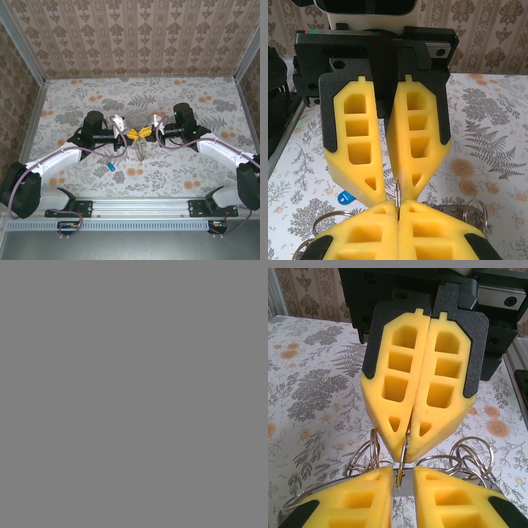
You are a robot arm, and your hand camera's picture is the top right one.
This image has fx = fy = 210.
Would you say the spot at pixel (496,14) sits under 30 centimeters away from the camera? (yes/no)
No

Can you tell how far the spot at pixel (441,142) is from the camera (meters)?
It's 0.107 meters away.

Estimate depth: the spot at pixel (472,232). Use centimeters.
6.3 centimeters from the camera.

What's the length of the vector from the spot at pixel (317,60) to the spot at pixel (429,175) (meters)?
Roughly 0.086 meters.

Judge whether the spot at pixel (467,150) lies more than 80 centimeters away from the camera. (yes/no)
No

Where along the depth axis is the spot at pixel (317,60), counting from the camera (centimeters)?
Close to 11.5 centimeters.

